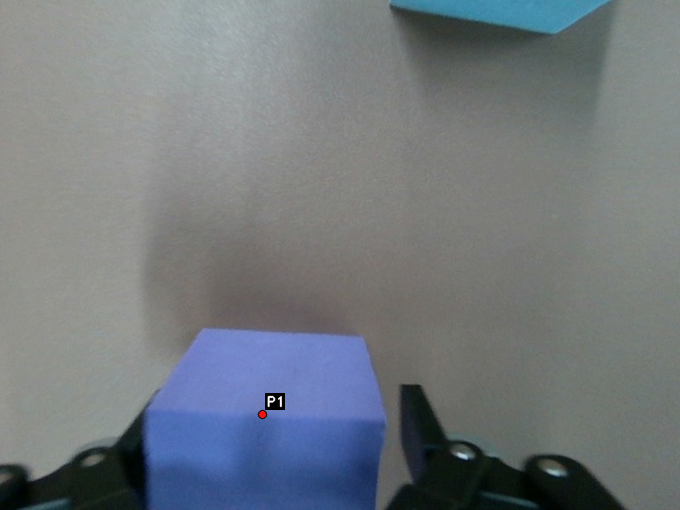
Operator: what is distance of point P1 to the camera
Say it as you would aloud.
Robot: ten centimetres
